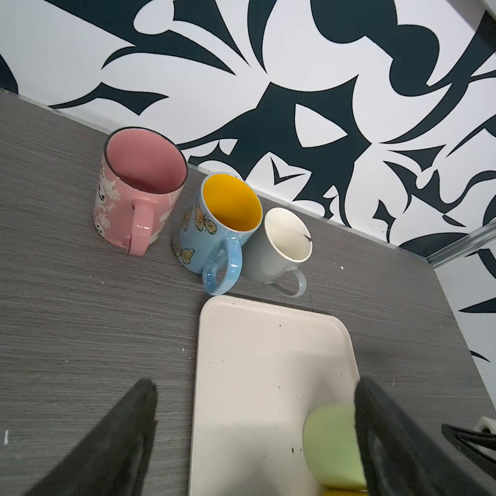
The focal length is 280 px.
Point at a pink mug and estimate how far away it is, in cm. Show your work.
Location: (144, 166)
Endpoints: (107, 240), (159, 134)
Apparent size = sqrt((159 - 107)^2 + (240 - 134)^2) = 118 px
Real size ≈ 13.6 cm
Distance = focal length * real size / apparent size = 280 * 13.6 / 118 = 32.3 cm
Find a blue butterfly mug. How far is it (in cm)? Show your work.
Location: (199, 231)
Endpoints: (199, 273), (239, 178)
Apparent size = sqrt((239 - 199)^2 + (273 - 178)^2) = 103 px
Real size ≈ 12.9 cm
Distance = focal length * real size / apparent size = 280 * 12.9 / 103 = 35.1 cm
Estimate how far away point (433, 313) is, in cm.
68.1
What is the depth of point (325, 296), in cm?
51.2
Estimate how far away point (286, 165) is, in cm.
55.1
